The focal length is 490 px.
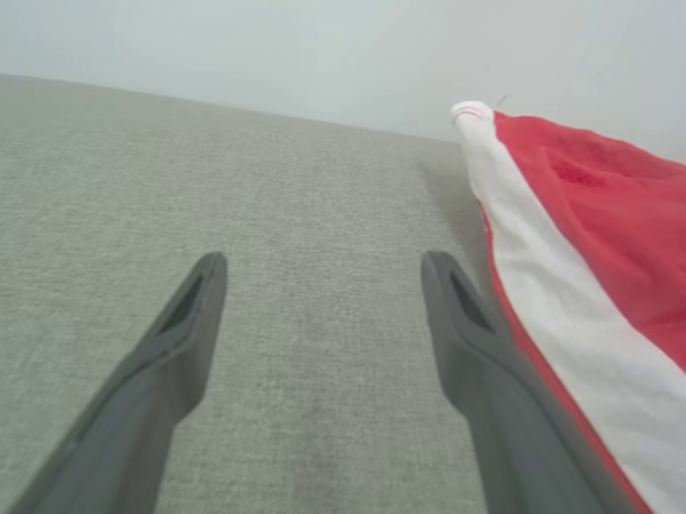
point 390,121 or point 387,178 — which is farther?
point 390,121

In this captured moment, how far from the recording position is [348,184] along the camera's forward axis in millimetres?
305

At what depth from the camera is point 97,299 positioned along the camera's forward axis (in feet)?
0.63

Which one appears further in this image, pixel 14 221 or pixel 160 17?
pixel 160 17

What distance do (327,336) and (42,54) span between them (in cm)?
50.6

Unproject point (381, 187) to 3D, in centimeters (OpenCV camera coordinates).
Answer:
(2.5, -4.4, 30.8)

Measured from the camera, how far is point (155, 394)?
0.07 metres

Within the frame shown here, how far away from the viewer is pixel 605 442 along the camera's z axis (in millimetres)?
177

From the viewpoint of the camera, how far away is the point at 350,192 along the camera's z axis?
0.30 m

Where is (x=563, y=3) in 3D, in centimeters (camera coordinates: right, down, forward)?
(23.3, -26.8, 51.2)

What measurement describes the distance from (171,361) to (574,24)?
1.940ft

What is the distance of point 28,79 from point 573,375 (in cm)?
44.8

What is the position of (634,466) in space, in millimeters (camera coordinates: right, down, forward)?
(101, 73, 170)

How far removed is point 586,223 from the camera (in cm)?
21.3

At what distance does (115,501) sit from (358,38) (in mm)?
532

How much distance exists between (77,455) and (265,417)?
11.3 cm

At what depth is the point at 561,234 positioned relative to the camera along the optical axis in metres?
0.21

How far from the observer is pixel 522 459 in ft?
0.22

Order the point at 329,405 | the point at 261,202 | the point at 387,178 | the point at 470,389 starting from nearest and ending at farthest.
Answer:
the point at 470,389, the point at 329,405, the point at 261,202, the point at 387,178

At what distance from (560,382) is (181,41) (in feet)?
1.62

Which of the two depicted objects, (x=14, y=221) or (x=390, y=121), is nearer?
(x=14, y=221)

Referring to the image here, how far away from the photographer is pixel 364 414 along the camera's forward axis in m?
0.18

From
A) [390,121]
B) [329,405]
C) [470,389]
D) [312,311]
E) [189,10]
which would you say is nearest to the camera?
[470,389]
